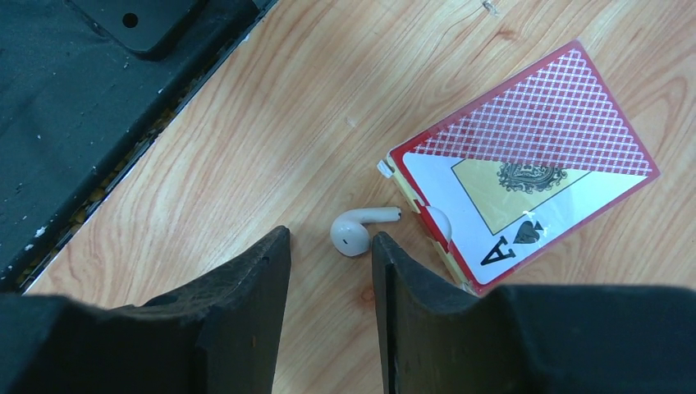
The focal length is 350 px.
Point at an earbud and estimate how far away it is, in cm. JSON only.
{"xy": [349, 231], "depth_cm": 15.1}
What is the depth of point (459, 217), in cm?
13.5
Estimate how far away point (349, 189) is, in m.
0.154
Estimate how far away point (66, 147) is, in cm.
14.8
